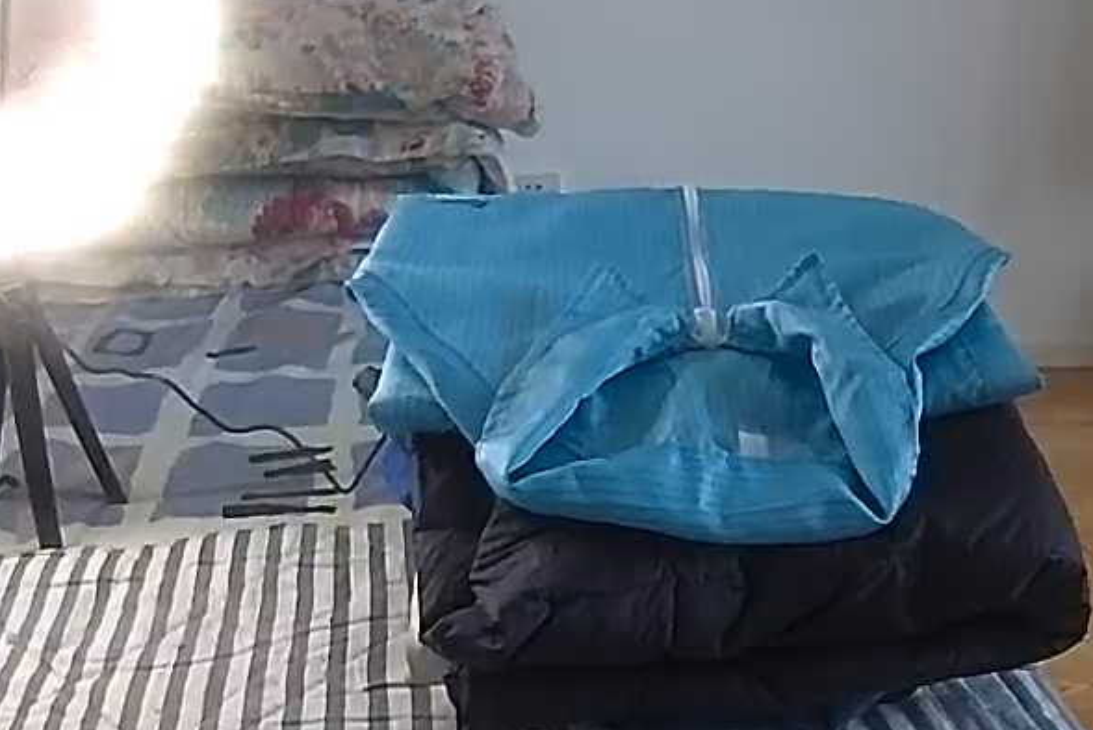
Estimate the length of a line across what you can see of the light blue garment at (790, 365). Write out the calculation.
Physical span: about 31.9 cm
Edge pixels: (381, 365), (1030, 365)
Span in the image = 1030 - 381 = 649 px
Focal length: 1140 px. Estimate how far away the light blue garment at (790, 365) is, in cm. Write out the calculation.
Depth = focal length * physical span / span in the image = 1140 * 31.9 / 649 = 56.0 cm
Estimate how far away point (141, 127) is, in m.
0.686
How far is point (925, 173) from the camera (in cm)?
193.5
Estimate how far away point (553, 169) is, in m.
1.789
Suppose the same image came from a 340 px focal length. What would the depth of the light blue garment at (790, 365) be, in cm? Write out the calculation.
Depth = focal length * physical span / span in the image = 340 * 31.9 / 649 = 16.7 cm
